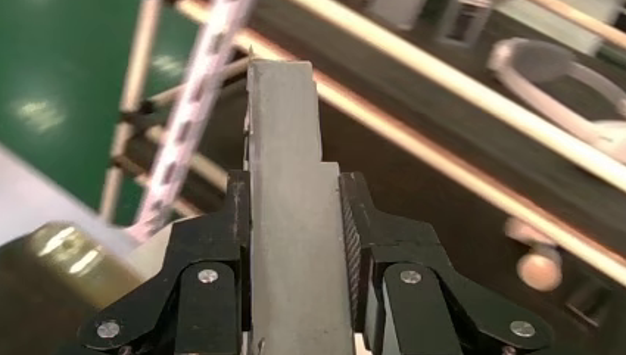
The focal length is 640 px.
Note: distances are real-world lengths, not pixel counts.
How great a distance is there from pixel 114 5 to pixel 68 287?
202.9 centimetres

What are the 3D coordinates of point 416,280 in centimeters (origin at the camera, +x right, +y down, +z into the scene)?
(1.9, 1.9, 12.1)

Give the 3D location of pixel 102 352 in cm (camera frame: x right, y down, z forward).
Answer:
(-3.4, 2.8, 10.0)

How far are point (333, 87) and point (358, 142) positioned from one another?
0.57 metres

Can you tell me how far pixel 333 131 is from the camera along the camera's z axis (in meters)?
1.52

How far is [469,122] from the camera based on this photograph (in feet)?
3.03

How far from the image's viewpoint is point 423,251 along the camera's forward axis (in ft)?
0.43

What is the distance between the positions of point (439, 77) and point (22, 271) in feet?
2.05

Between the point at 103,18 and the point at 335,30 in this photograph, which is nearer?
the point at 335,30

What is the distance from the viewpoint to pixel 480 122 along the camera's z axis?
92.5 centimetres

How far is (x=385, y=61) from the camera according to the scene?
3.161 feet

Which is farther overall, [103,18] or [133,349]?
[103,18]

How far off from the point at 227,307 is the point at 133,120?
1.18 metres

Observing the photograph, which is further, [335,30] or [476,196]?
[476,196]

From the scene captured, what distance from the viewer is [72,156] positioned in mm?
1684

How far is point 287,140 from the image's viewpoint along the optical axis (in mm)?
172

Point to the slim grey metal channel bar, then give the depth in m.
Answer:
[293, 259], 0.151 m

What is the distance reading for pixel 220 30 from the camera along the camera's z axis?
0.51m
